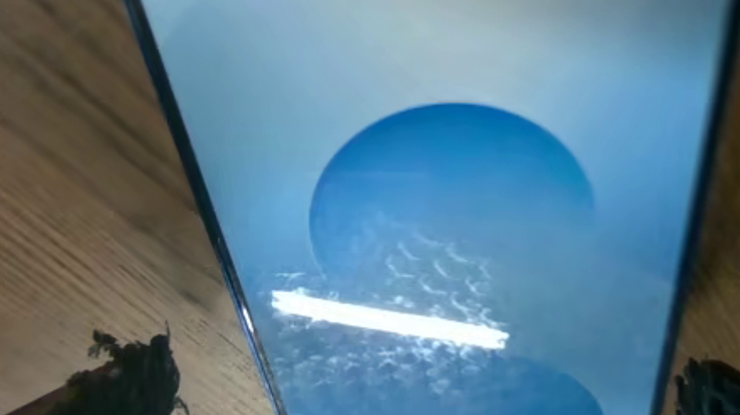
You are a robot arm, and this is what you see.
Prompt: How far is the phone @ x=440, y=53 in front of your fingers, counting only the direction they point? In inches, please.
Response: 0.2 inches

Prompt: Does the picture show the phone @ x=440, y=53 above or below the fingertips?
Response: above

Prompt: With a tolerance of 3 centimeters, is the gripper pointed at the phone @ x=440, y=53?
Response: no

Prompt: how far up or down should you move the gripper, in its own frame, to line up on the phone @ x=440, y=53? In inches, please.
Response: up 2.2 inches

